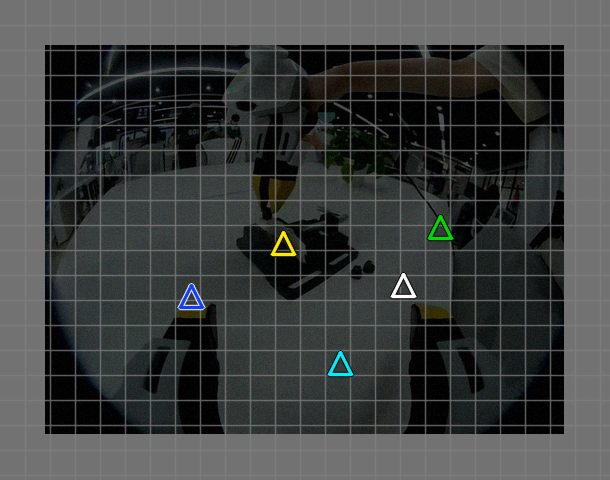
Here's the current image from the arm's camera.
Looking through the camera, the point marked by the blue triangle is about 151 mm away.
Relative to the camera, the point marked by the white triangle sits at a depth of 226 mm.
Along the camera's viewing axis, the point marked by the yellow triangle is 203 mm out.
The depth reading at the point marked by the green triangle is 531 mm.
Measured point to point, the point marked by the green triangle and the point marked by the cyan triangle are 649 mm apart.
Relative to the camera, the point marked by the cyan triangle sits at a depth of 120 mm.
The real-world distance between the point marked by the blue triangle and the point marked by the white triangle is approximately 287 mm.
